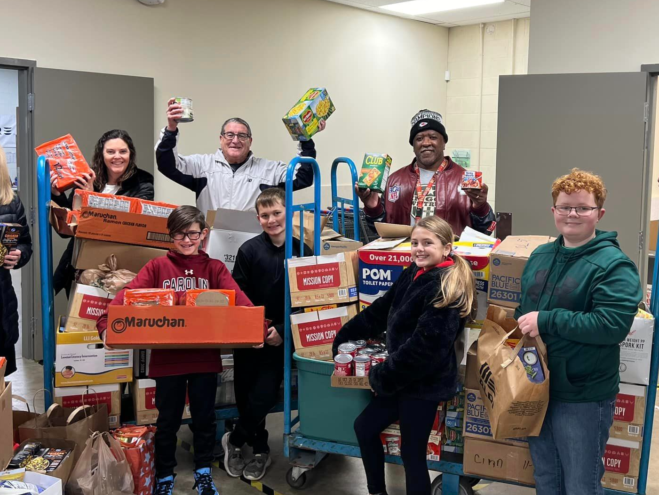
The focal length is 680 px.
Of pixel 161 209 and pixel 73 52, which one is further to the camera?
pixel 73 52

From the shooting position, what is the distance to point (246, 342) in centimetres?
280

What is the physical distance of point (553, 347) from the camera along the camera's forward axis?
226 centimetres

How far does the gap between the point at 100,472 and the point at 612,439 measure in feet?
6.69

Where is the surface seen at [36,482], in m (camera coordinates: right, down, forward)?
(-1.04, 0.84, 2.46)

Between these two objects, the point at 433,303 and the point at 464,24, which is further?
the point at 464,24

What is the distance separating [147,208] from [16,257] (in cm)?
62

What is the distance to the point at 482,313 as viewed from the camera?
285 cm

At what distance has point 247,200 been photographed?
3916 millimetres

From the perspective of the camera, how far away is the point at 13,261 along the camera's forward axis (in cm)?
321

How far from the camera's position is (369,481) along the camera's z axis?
2.83 m

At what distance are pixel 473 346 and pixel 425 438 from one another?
41 centimetres

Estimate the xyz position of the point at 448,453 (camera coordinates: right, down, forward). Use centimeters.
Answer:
(50, 87, 284)

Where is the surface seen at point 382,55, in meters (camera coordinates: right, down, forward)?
(0.59, -2.14, 7.65)

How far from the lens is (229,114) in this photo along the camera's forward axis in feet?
21.0

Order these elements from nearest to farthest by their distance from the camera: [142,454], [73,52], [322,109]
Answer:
[142,454], [322,109], [73,52]

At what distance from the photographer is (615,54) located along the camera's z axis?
15.4 ft

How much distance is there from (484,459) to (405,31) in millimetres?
6221

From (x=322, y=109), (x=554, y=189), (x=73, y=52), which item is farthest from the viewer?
(x=73, y=52)

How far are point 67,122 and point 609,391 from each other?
14.3 ft

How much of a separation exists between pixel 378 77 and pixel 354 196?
13.5ft

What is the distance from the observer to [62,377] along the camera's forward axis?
3.26 meters

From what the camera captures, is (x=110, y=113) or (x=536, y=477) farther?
(x=110, y=113)
